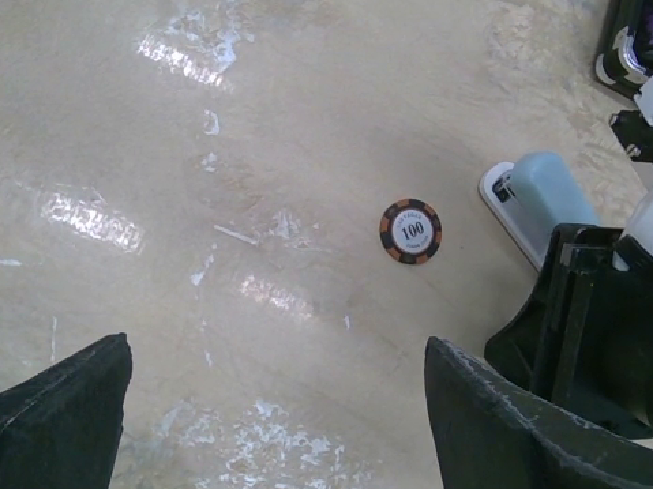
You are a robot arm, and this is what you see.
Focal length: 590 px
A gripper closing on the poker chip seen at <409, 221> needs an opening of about 39 millimeters.
